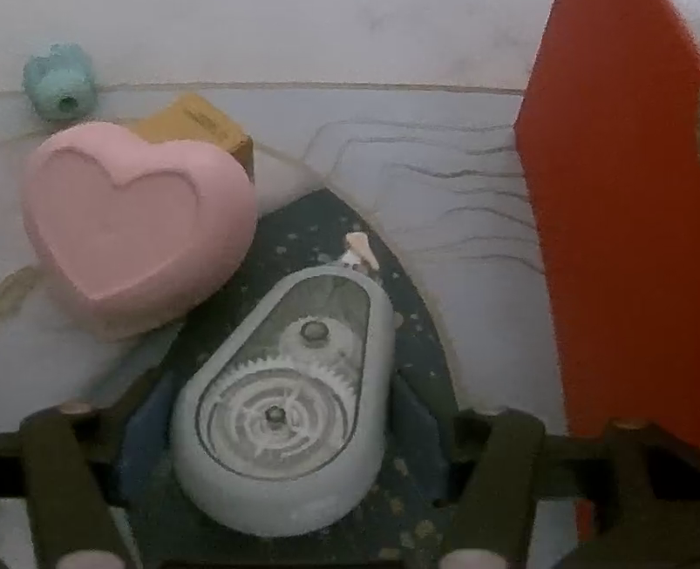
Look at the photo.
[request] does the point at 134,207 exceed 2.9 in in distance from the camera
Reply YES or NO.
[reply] YES
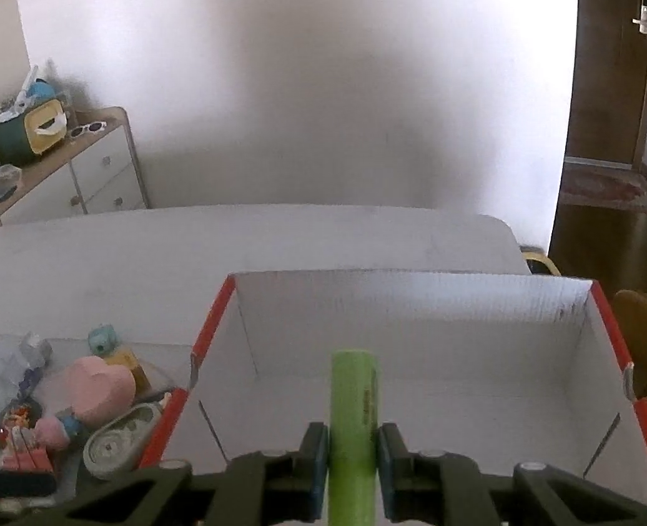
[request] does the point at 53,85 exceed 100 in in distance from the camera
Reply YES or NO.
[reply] NO
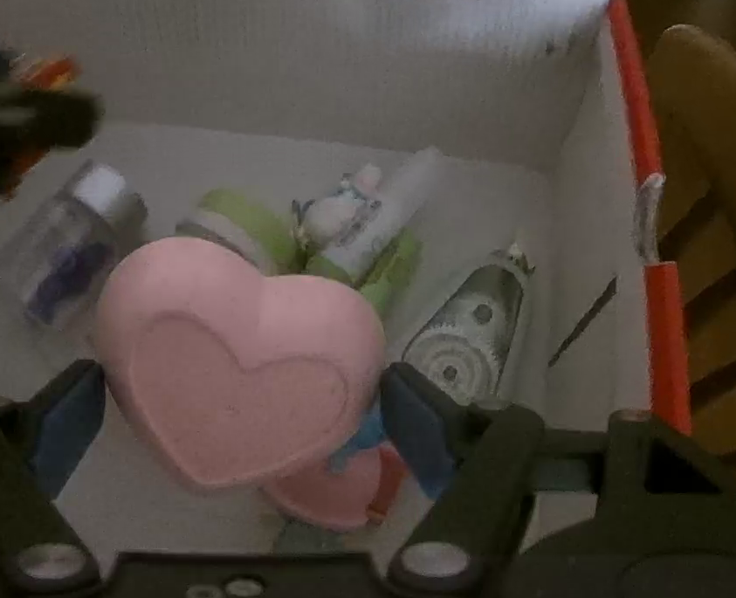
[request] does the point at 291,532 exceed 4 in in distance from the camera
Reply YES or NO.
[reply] YES
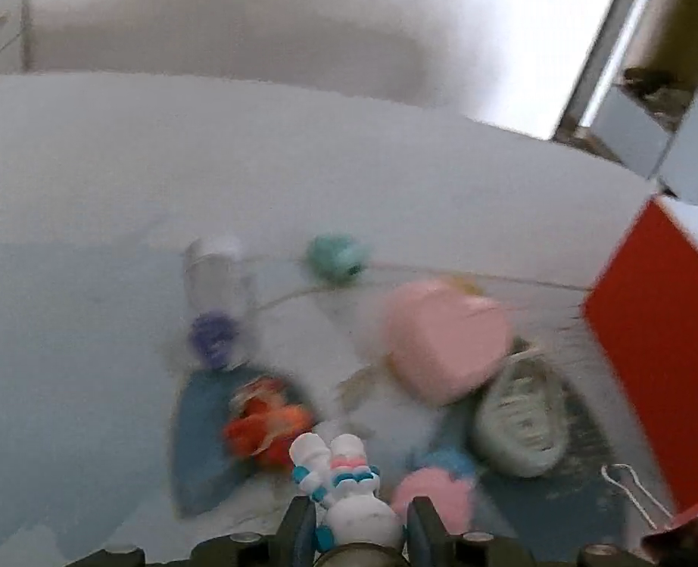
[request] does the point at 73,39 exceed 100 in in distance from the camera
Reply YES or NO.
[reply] NO
